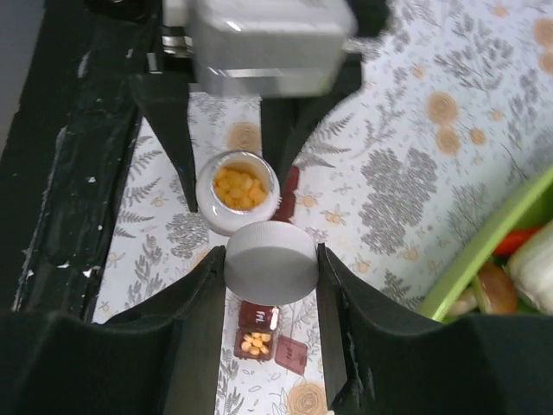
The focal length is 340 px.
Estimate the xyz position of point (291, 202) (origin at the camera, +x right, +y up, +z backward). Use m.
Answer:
(0.015, 0.009, -0.352)

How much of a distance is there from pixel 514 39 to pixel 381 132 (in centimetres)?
21.9

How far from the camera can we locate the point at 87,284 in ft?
1.15

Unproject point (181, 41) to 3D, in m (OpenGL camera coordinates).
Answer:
(-0.038, 0.069, -0.137)

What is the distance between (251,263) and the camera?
129 millimetres

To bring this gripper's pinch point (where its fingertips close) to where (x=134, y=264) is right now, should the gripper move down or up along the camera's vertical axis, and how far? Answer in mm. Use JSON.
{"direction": "down", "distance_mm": 36}

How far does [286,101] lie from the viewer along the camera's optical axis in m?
0.19

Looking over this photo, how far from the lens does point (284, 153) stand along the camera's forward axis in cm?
20.7

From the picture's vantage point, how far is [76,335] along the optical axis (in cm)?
3.4

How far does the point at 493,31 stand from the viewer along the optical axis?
1.381 feet

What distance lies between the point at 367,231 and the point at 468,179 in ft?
0.45

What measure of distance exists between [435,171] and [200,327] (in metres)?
0.39

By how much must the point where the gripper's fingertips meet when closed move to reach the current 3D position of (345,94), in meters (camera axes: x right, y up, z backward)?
(0.034, 0.075, -0.014)

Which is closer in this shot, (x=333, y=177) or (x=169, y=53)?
(x=169, y=53)

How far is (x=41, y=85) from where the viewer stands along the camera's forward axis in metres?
0.37

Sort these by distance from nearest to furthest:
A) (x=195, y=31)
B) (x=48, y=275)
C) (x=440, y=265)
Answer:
(x=195, y=31), (x=48, y=275), (x=440, y=265)

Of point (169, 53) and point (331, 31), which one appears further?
point (169, 53)

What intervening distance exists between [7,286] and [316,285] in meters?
0.37

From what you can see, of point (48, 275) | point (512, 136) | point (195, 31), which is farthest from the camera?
point (512, 136)

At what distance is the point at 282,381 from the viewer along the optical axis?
1.153ft

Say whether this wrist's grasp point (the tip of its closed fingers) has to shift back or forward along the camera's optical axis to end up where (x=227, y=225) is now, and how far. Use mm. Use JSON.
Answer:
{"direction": "forward", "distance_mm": 35}

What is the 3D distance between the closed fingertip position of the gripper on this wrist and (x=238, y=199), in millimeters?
44

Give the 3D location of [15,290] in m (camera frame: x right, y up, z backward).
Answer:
(-0.263, -0.079, -0.338)

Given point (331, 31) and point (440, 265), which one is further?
point (440, 265)

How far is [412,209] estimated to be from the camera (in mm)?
385

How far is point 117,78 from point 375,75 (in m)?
0.30

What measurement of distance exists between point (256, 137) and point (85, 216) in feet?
0.66
